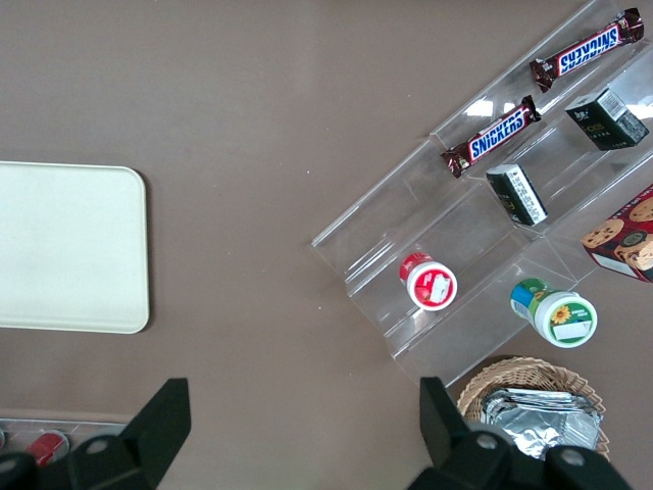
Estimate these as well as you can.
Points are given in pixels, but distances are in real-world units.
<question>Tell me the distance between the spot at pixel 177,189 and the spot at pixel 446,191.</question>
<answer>That's roughly 39 centimeters.</answer>
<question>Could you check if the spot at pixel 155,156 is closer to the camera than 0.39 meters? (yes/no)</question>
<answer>No.</answer>
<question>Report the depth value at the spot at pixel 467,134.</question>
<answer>Approximately 57 centimeters.</answer>
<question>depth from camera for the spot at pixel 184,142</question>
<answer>The camera is 59 centimeters from the spot at pixel 184,142.</answer>
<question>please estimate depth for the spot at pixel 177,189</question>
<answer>I'd say 60 centimeters.</answer>
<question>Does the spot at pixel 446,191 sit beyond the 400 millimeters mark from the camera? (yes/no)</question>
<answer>Yes.</answer>
